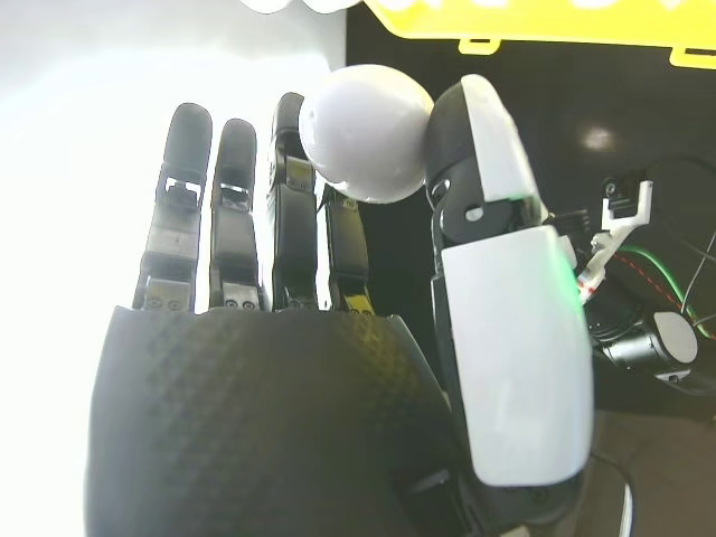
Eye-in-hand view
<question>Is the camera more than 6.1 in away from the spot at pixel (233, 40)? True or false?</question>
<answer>True.</answer>
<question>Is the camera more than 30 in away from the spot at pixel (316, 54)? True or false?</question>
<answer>False.</answer>
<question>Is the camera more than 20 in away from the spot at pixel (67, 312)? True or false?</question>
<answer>False.</answer>
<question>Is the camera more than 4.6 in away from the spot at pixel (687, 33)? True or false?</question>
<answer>True.</answer>
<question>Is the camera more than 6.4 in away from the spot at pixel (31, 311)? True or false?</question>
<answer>True.</answer>
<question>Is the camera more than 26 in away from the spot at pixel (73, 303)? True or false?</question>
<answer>False.</answer>
